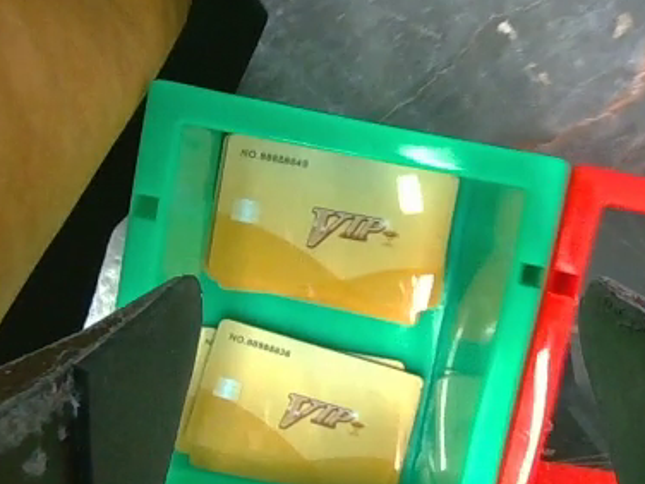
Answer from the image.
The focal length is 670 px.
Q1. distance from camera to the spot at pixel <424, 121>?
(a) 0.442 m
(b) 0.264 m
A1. b

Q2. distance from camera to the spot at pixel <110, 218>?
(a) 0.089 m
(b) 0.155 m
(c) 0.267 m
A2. c

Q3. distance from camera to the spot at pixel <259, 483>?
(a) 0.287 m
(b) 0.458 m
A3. a

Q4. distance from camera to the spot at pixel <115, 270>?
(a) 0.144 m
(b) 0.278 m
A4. b

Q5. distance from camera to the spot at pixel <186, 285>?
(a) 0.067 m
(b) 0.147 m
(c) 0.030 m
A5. b

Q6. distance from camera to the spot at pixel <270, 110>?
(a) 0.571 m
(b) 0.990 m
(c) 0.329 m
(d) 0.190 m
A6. d

